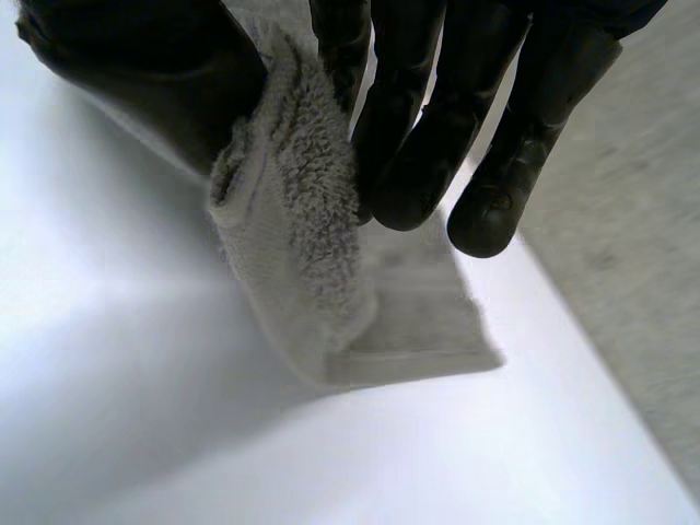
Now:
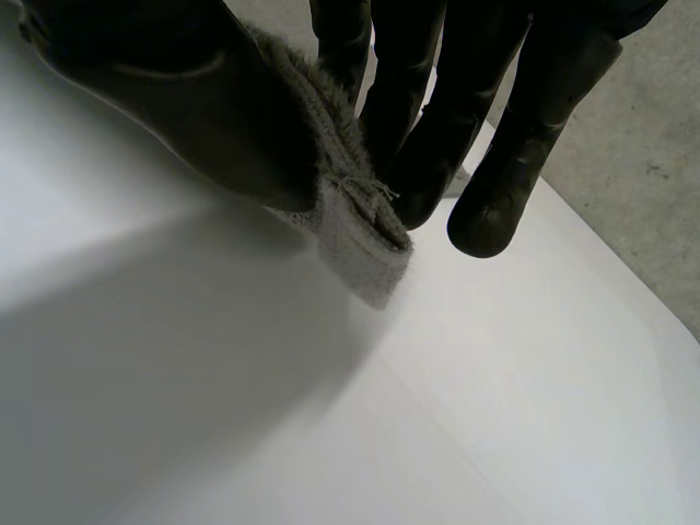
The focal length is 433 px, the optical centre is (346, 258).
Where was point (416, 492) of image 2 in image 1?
out of view
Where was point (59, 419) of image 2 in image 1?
out of view
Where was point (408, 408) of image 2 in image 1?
out of view
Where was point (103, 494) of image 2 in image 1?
out of view
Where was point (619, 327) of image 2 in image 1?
out of view
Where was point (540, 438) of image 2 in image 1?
out of view
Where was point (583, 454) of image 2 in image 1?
out of view
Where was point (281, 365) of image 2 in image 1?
out of view
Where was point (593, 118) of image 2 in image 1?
[676, 321]
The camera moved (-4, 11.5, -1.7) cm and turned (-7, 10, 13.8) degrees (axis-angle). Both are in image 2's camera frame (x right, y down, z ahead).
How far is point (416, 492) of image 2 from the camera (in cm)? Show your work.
Same point in image 1: out of view, so can't triangulate
Estimated depth: about 15.9 cm
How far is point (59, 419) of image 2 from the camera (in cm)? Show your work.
Same point in image 1: out of view, so can't triangulate
Estimated depth: about 11.1 cm
